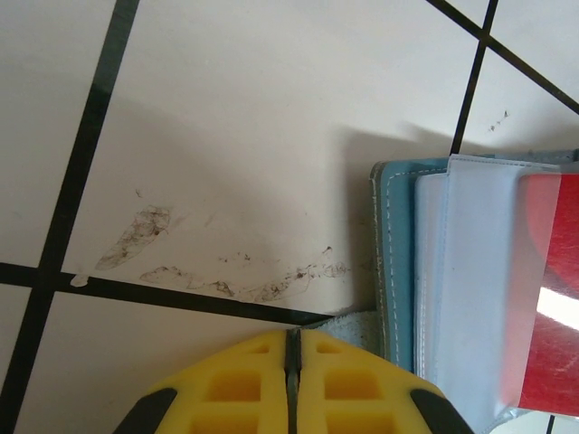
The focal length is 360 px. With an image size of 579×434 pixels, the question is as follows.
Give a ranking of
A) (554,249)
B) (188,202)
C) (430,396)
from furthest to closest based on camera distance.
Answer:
(554,249) → (188,202) → (430,396)

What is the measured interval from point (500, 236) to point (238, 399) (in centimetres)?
8.5

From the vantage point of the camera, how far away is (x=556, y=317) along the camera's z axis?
11.4 cm

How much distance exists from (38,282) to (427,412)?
7.5cm

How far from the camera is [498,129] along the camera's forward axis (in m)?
0.124

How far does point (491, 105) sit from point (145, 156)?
113mm

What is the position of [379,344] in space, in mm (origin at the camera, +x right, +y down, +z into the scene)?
(27, 37, 104)

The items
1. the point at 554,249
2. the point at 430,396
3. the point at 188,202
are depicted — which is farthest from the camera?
the point at 554,249

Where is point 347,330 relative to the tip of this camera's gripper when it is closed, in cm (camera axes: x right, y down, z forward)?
(1.6, -0.2, 0.9)

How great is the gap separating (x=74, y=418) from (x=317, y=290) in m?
0.062

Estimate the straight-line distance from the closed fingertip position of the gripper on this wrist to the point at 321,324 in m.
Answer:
0.011

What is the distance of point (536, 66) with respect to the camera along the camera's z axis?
12.9cm

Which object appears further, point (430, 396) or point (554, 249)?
point (554, 249)

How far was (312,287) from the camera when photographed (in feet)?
0.318

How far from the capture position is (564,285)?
111mm

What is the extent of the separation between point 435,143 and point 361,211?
0.035m

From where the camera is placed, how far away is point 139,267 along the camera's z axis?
78 mm

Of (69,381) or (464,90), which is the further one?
(464,90)

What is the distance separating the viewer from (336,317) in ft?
0.331

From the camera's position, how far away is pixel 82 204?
7.2 cm

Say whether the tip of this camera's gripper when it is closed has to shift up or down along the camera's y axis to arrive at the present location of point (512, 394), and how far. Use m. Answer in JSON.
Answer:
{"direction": "down", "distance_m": 0.026}

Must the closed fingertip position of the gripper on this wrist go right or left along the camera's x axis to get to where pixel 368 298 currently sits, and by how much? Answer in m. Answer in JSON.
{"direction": "right", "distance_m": 0.023}

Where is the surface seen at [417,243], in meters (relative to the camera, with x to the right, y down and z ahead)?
(0.032, 0.006, 0.088)

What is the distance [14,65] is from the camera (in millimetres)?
65

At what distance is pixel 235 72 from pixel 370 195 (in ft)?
0.161

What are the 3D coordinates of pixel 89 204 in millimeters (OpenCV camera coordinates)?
(-40, -3, 72)

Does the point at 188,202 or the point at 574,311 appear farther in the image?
the point at 574,311
